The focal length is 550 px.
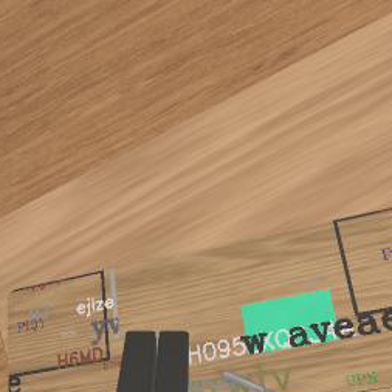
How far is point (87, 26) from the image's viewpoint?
5.115 feet

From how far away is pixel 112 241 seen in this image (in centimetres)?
46.7

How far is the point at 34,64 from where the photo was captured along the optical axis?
5.133 feet

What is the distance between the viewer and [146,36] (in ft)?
4.878

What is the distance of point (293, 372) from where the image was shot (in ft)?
1.265

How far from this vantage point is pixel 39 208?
19.73 inches

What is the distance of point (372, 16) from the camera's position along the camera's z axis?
1.316 metres

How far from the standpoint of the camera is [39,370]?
44.1cm

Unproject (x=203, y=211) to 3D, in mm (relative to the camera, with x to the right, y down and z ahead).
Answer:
(6, 13, 454)

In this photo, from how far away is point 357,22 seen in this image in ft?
4.335
